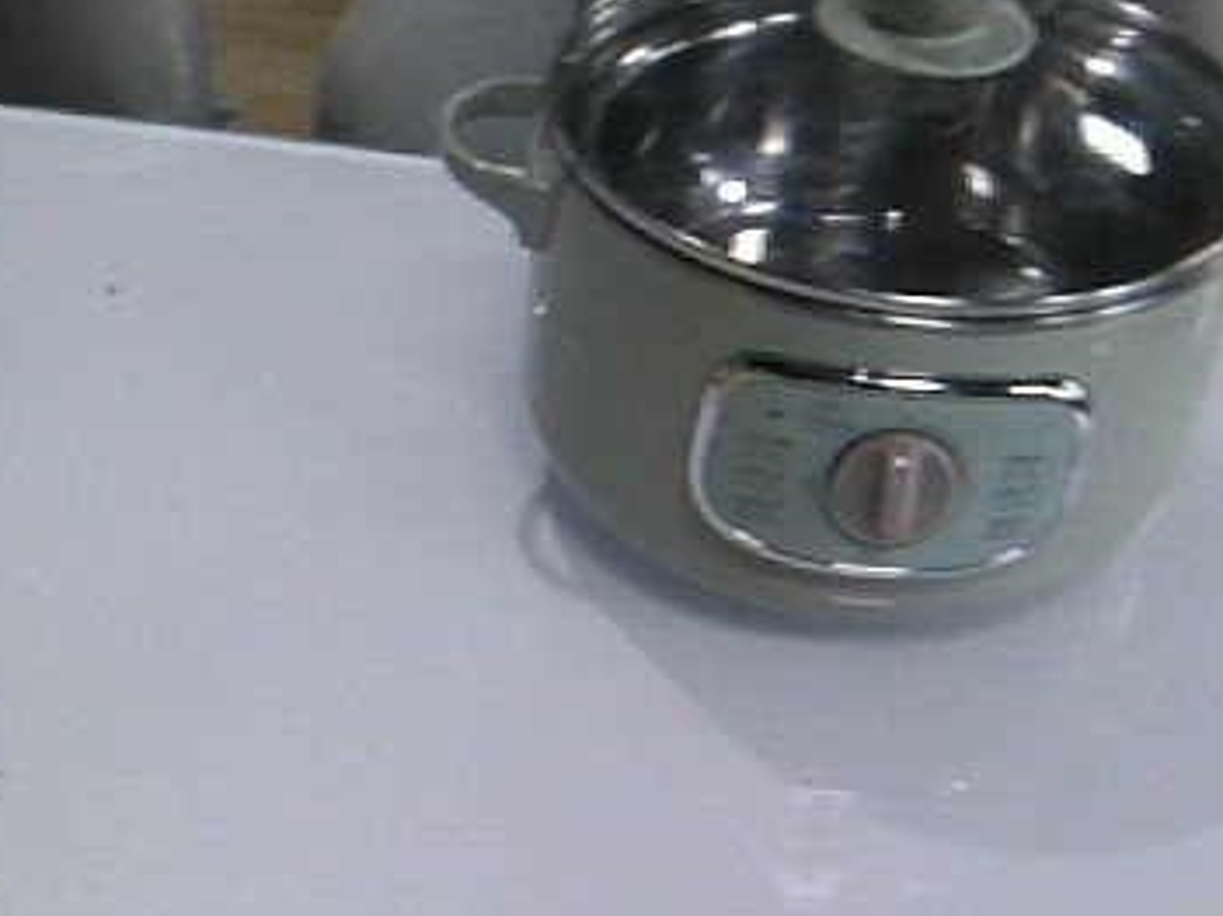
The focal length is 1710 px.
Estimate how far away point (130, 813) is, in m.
0.517
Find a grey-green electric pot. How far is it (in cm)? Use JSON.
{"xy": [817, 374], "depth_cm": 49.8}
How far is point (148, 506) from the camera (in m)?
0.615
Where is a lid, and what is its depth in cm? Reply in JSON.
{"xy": [831, 71], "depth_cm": 55.4}
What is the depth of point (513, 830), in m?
0.522
